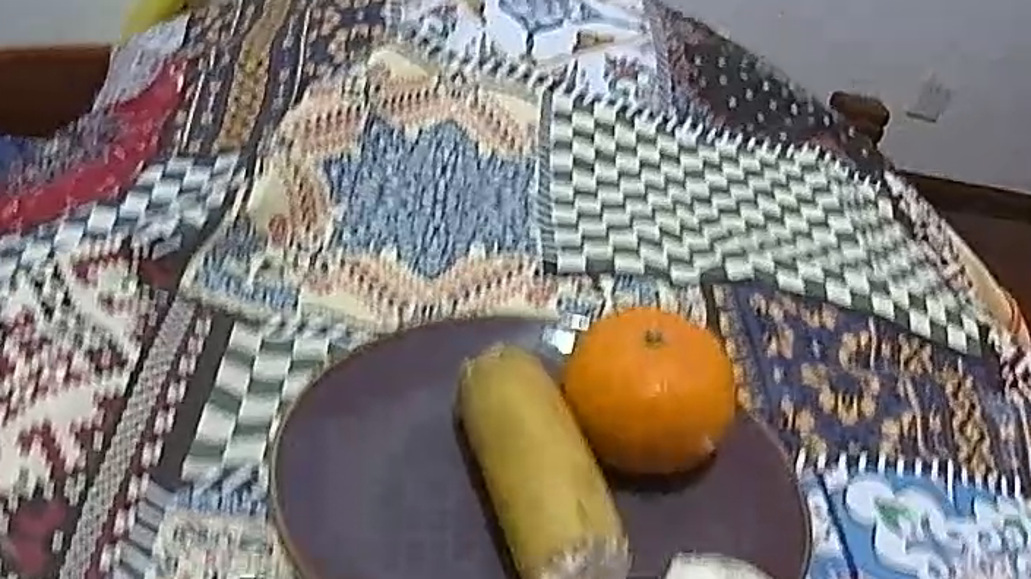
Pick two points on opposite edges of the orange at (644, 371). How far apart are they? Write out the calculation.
Actual size: about 6.6 cm
Endpoints: (614, 311), (694, 471)
Size in pixels = sqrt((694 - 614)^2 + (471 - 311)^2) = 179 px
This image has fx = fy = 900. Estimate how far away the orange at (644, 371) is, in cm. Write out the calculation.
Distance = focal length * actual size / size in pixels = 900 * 6.6 / 179 = 33.2 cm
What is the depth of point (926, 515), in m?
0.333
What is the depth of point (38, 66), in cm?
78.7
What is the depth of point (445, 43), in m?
0.555
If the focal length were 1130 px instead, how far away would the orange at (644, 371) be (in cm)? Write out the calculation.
Distance = focal length * actual size / size in pixels = 1130 * 6.6 / 179 = 41.7 cm
